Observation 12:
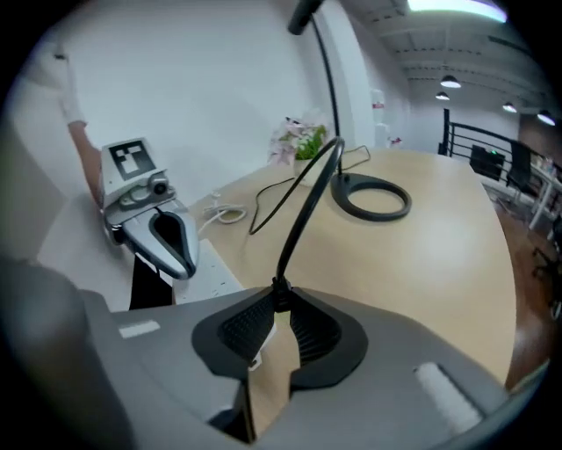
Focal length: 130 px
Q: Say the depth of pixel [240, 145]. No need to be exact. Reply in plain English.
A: 671 mm, roughly.
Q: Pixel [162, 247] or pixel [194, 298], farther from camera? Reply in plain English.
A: Pixel [194, 298] is deeper.
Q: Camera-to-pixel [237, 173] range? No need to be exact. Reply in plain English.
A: It's 724 mm away.
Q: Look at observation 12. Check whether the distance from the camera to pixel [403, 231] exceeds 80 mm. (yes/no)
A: Yes
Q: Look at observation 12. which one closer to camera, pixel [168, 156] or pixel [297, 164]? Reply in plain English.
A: That would be pixel [297, 164].
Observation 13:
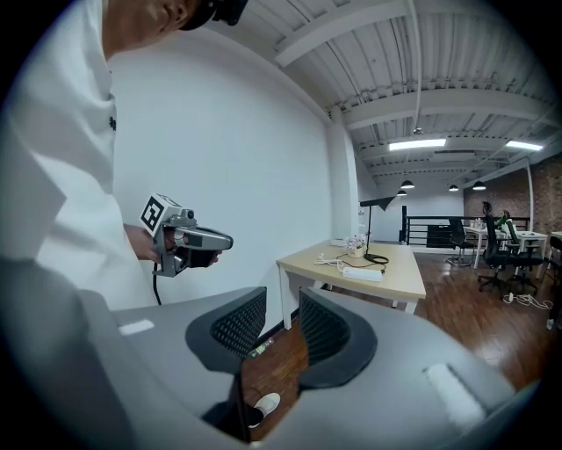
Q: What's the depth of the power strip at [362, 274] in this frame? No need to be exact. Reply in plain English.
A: That's 643 mm.
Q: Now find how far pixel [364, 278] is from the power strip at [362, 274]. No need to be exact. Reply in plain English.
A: Looks like 22 mm.
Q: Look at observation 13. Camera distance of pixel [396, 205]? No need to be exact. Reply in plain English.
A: About 4117 mm.
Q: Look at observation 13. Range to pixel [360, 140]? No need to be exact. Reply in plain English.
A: I'd estimate 2889 mm.
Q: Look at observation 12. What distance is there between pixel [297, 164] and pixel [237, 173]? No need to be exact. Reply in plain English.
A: That's roughly 516 mm.
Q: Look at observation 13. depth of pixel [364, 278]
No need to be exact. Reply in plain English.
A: Roughly 631 mm.
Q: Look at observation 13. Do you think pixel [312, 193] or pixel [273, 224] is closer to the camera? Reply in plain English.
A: Pixel [273, 224] sits closer.
